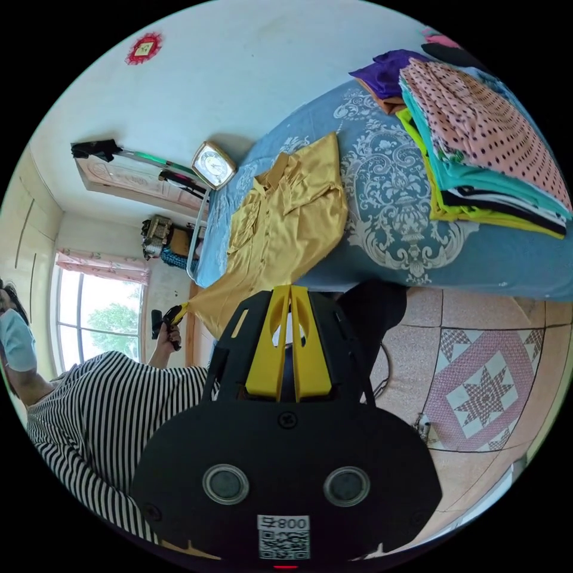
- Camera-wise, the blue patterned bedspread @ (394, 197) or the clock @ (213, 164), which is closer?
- The blue patterned bedspread
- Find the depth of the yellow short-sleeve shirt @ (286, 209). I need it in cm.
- Around 70.1 cm
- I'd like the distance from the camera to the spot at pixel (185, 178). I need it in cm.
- Around 156.9 cm
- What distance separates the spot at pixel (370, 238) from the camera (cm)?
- Around 44.2 cm
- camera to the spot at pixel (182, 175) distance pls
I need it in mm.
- Around 1521 mm
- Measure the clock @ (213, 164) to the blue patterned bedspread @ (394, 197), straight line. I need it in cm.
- Around 185.3 cm
